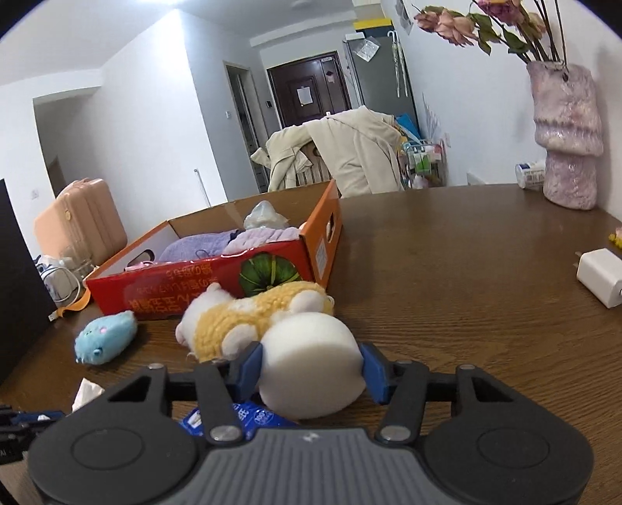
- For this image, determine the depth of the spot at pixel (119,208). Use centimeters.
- Estimated at 305.3 centimeters.
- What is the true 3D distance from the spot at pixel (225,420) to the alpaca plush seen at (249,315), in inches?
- Roughly 4.5 inches in a straight line.
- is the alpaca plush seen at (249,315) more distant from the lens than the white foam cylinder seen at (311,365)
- Yes
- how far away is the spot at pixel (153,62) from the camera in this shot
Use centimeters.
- That's 200.8 centimeters.
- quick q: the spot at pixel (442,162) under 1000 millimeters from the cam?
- No
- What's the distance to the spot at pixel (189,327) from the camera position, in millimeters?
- Maybe 204 millimeters.
